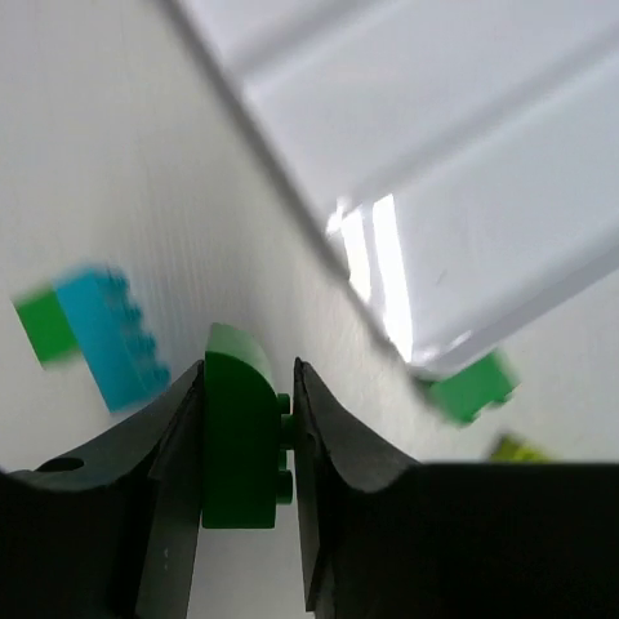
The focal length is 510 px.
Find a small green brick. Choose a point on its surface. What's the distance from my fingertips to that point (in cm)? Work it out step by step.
Where the fingertips would meet: at (253, 373), depth ≈ 14.9 cm
Small green brick: at (40, 315), depth ≈ 22.5 cm
Ahead = object depth − fingertip depth = 22.5 − 14.9 = 7.6 cm
Right of the fingertips ≈ -9.8 cm
Down from the fingertips ≈ -1.7 cm
Distance = √(ahead² + right² + down²) = √(7.6² + (-9.8)² + (-1.7)²) = 12.5 cm
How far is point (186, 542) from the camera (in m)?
0.100
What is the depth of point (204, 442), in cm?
12.1
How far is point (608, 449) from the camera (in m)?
0.239
